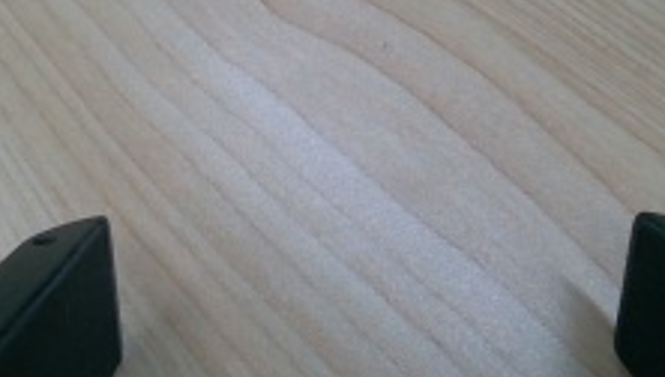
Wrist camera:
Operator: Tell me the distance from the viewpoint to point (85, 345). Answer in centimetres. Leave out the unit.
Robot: 7.7
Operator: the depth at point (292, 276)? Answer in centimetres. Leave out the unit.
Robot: 10.8
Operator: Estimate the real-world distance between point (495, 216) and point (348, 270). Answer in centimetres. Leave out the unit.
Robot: 2.8
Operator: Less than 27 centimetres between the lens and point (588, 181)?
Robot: Yes.
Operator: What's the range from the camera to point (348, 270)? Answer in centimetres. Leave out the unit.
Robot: 10.9
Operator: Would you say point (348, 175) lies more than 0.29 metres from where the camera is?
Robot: No.
